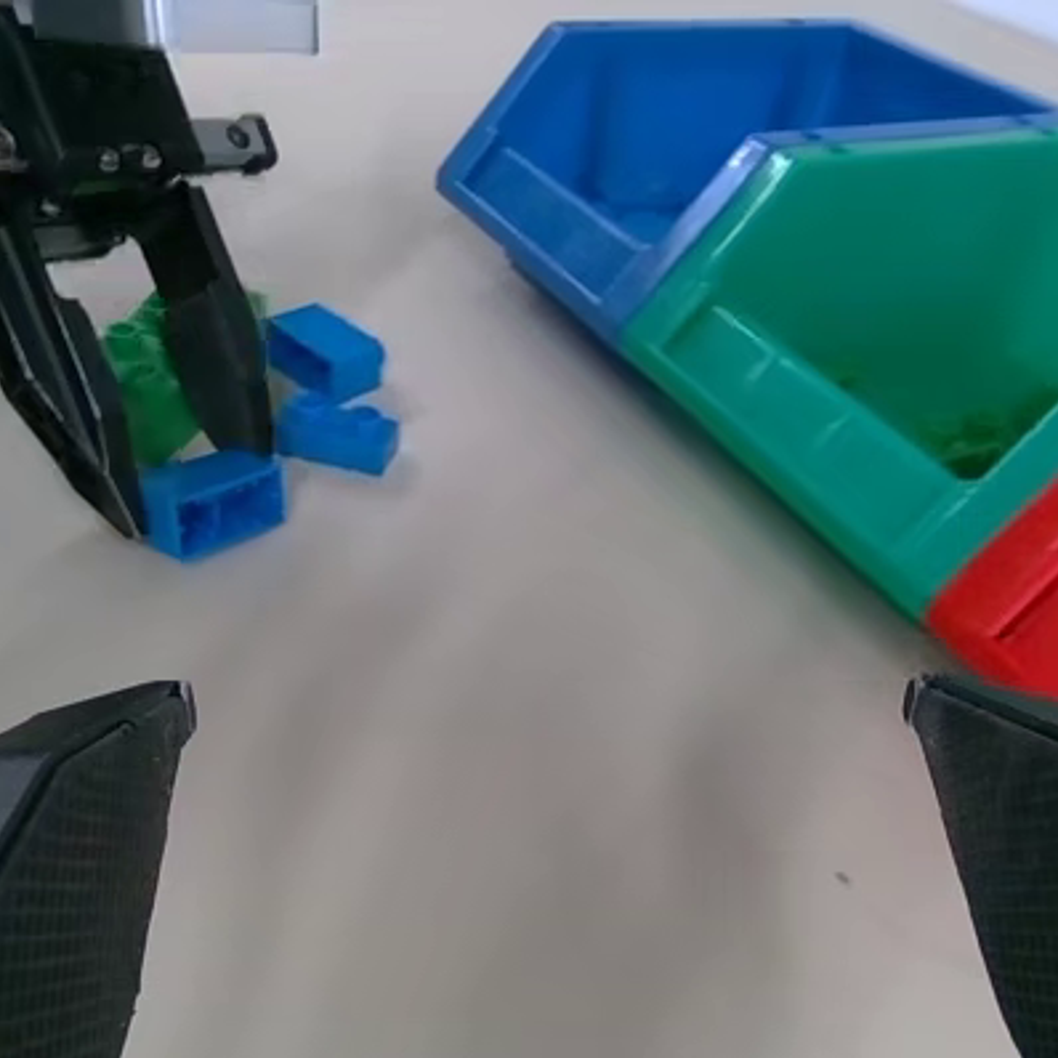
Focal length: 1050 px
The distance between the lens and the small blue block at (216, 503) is 24.1 centimeters.
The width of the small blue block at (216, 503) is 2.1 centimeters.
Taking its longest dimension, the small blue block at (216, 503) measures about 3.2 centimeters.
